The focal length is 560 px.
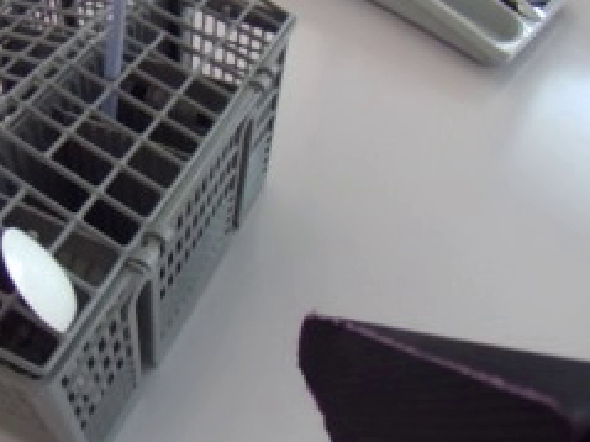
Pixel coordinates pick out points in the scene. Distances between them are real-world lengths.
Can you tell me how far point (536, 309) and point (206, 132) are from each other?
237 mm

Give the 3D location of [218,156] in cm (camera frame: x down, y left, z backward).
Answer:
(-2.6, 3.1, -22.2)

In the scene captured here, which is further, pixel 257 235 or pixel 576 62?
pixel 576 62

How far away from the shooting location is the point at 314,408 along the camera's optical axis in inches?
10.53

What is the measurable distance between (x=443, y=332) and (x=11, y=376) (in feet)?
0.773

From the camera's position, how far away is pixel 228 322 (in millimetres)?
290

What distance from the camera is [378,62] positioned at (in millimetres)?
465

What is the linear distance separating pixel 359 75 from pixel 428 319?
0.220 meters

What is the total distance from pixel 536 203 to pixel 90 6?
326 mm

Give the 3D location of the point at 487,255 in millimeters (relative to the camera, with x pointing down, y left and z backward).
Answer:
(23, -126, -348)

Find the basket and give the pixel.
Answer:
(186, 206)

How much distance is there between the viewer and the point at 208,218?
24.6 cm

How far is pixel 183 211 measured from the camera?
202 mm

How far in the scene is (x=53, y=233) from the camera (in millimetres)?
170

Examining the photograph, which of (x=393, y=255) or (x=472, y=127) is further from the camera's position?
(x=472, y=127)

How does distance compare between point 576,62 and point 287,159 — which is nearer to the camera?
point 287,159

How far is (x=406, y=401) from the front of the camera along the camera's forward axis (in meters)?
0.078

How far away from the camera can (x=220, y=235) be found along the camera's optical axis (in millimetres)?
287
